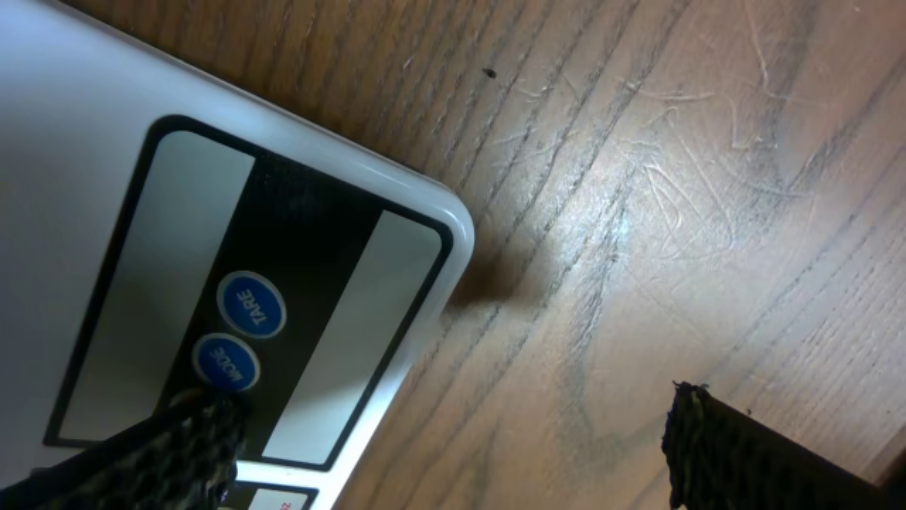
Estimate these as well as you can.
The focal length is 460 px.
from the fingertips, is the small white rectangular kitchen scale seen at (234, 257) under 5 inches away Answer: Yes.
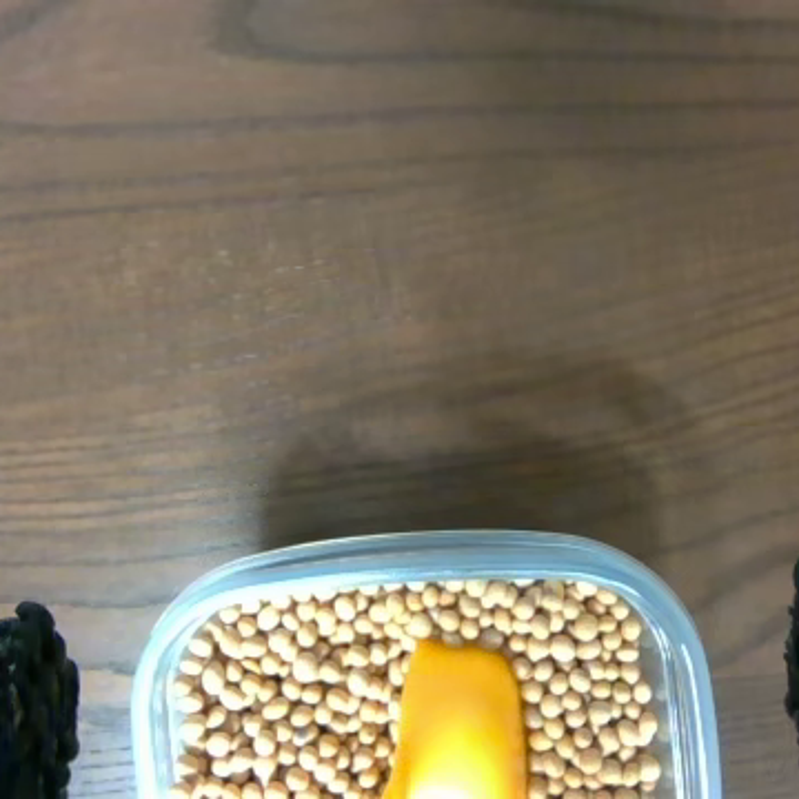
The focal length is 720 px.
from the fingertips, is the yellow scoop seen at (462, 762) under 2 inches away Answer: No.
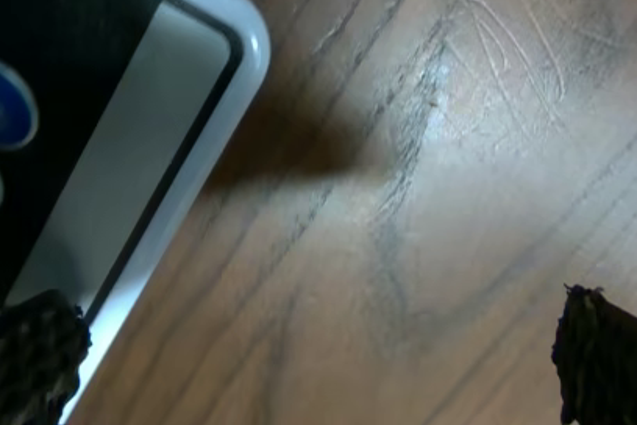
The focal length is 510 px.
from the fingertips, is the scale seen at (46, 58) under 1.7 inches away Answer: No.
